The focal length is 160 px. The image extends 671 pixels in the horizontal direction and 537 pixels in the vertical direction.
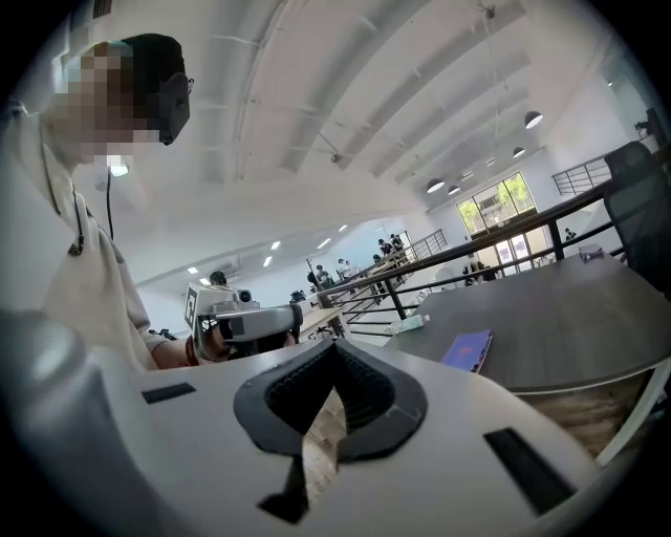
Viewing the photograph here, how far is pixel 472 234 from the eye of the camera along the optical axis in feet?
16.705

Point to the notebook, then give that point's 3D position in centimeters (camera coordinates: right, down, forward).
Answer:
[468,349], at (48.4, 33.5, 44.0)

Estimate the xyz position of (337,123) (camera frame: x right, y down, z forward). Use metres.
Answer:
(-0.007, -2.483, 2.353)

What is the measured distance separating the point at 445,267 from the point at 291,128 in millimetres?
6454

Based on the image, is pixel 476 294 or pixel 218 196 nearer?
pixel 476 294

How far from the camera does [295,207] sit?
2855 mm

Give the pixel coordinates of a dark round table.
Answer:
[566, 315]

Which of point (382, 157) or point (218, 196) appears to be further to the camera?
point (382, 157)

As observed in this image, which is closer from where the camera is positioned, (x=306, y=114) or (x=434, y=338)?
(x=434, y=338)

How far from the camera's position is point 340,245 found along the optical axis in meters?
5.855

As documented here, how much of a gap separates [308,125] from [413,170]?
393.5 centimetres

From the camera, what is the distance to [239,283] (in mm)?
5309

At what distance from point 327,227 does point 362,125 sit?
2.235 metres

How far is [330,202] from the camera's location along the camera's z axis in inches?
131.93

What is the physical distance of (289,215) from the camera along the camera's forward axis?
2758 millimetres

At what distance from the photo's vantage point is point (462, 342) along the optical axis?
1.614 ft

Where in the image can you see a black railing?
[473,251]

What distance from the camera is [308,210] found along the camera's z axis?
9.843 feet

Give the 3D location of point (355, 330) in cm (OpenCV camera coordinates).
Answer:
(27.4, 105.7, 222.0)

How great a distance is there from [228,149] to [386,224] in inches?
199.57
